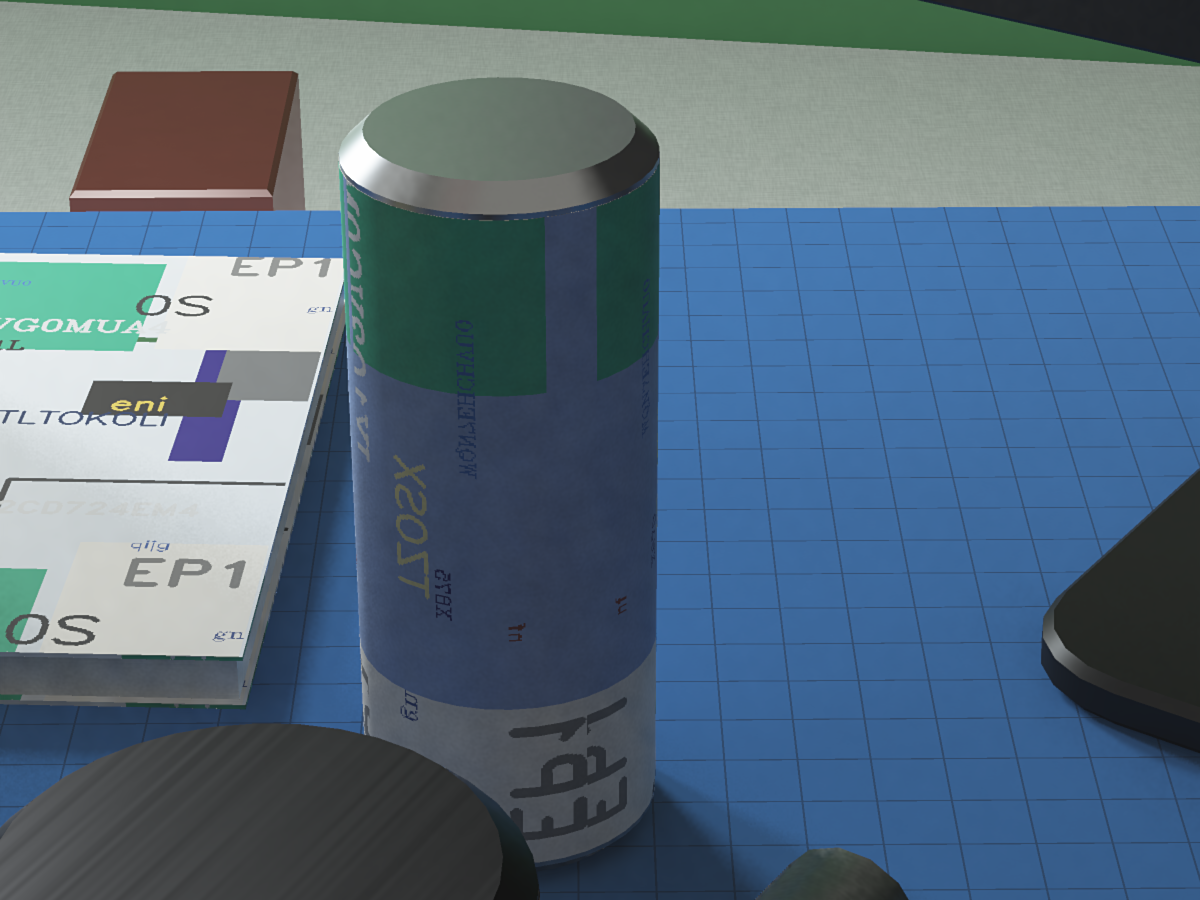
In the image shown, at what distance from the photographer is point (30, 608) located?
613 mm

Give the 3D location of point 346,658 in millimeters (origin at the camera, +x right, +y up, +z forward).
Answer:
(-50, -42, 619)

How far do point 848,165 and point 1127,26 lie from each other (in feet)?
8.317

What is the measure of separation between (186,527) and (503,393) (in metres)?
0.155

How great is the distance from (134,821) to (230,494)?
29.9 cm

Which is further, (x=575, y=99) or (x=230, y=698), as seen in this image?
(x=230, y=698)

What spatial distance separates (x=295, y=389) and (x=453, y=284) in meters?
0.205

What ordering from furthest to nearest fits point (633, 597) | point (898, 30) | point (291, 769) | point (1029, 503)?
1. point (898, 30)
2. point (1029, 503)
3. point (633, 597)
4. point (291, 769)

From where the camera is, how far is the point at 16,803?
57.4 cm

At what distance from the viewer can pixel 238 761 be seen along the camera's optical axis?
36.8 centimetres

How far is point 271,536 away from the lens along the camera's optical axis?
638mm

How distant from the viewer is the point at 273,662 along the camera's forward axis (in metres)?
0.617

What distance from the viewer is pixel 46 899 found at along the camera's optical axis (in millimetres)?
344

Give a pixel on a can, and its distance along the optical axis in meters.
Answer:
[508,444], 0.509 meters

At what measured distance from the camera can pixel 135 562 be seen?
2.061 feet

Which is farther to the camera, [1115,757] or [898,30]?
[898,30]

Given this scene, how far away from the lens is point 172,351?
0.713 meters

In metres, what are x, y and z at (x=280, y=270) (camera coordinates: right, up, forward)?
(-0.077, 0.043, 0.752)
